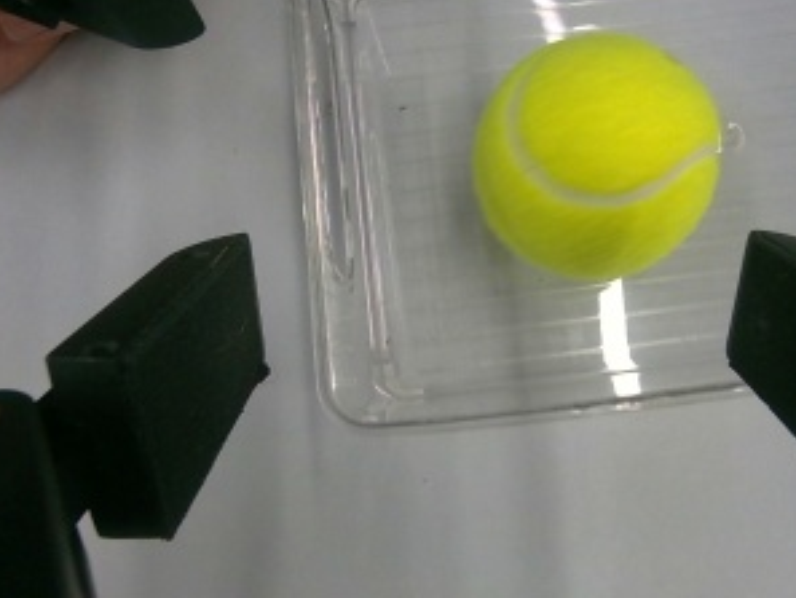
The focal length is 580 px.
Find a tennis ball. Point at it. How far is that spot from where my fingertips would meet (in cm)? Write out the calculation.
Where the fingertips would meet: at (500, 320), depth ≈ 11.2 cm
Tennis ball: at (596, 159), depth ≈ 13.7 cm
Forward = object depth − fingertip depth = 13.7 − 11.2 = 2.5 cm
Right of the fingertips ≈ 2.5 cm
Down from the fingertips ≈ -3.6 cm
Distance = √(forward² + right² + down²) = √(2.5² + 2.5² + (-3.6)²) = 5.0 cm
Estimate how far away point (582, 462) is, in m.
0.188
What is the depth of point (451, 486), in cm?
18.9
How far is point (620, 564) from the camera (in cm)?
18.3
